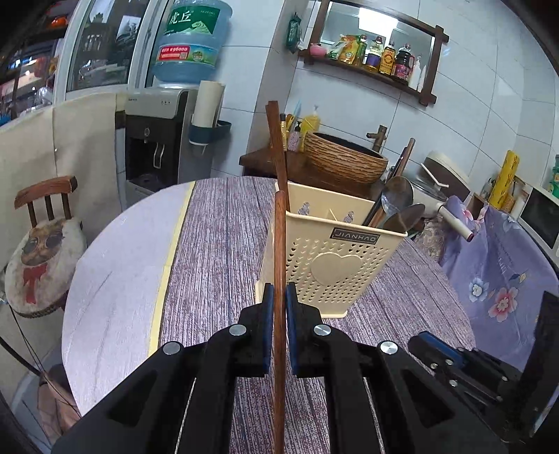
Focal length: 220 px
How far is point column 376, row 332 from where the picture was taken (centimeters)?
~27.2 cm
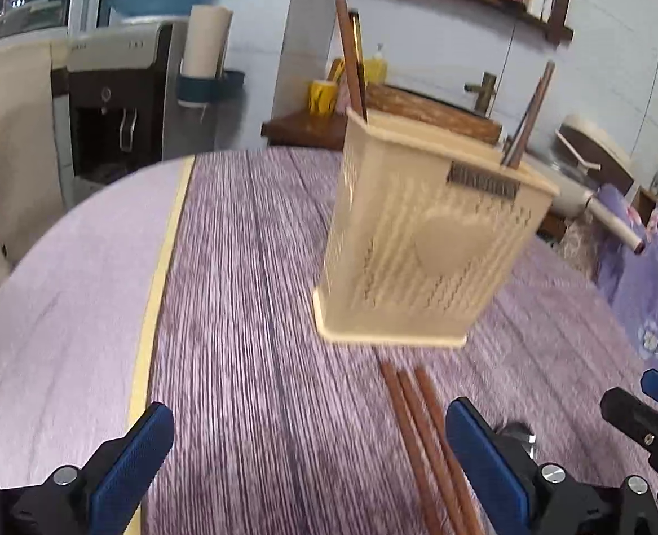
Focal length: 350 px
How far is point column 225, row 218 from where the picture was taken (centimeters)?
~36.9 cm
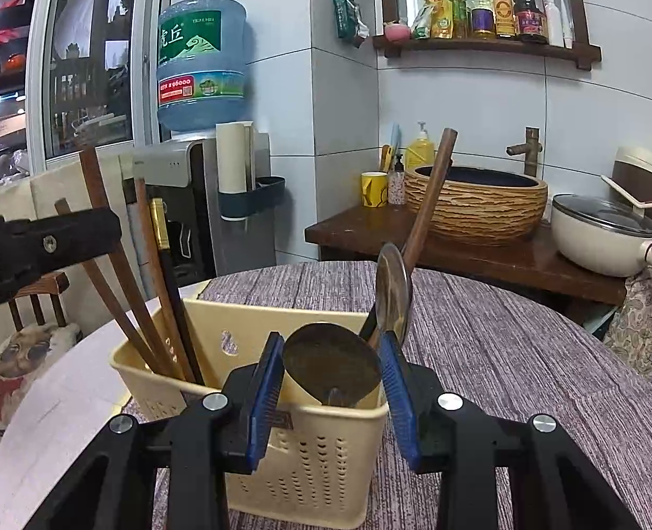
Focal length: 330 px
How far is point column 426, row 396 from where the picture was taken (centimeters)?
~8.0 cm
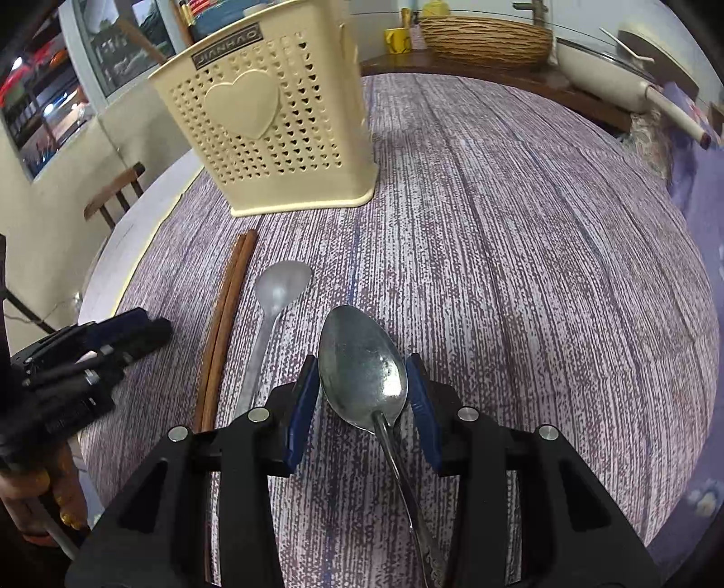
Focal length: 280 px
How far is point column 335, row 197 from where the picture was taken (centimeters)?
~20.2 cm
